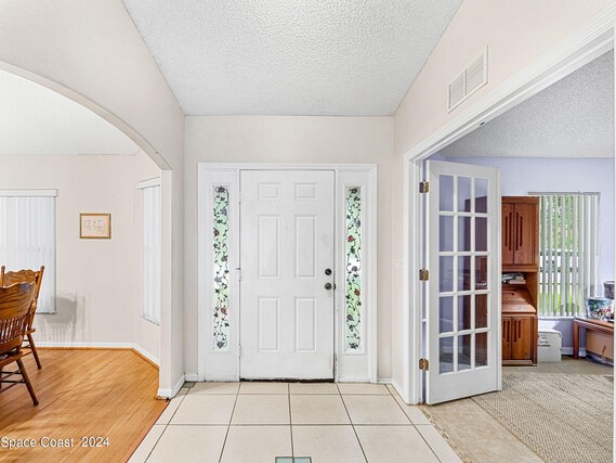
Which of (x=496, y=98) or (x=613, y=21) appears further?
(x=496, y=98)

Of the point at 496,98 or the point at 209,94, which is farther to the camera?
the point at 209,94

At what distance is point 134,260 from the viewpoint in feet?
16.5

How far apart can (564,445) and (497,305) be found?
4.01ft

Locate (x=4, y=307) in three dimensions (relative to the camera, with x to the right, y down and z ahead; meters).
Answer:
(-2.36, 0.59, 3.09)

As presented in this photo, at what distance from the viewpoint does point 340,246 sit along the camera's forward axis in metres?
4.00

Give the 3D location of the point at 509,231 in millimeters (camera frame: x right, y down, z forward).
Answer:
(2376, 0, 4760)

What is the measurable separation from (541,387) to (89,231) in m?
5.46

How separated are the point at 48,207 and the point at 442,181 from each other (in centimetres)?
484

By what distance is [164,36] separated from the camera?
295 cm

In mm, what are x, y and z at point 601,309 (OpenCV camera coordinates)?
(3580, 951, 4935)

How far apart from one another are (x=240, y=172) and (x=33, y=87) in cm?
186

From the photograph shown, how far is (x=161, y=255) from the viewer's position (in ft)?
12.1

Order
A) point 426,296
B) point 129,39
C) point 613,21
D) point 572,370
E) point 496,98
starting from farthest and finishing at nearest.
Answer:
point 572,370 > point 426,296 > point 129,39 > point 496,98 > point 613,21

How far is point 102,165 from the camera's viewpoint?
16.7 feet

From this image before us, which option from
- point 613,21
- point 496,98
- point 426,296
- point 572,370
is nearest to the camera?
point 613,21

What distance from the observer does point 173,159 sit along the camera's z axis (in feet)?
12.1

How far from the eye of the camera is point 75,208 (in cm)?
514

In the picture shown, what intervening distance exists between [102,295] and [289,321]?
2710 millimetres

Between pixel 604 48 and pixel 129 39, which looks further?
pixel 129 39

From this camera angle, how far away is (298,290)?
13.1 ft

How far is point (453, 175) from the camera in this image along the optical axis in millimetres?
3598

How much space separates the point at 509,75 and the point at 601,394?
11.4 ft
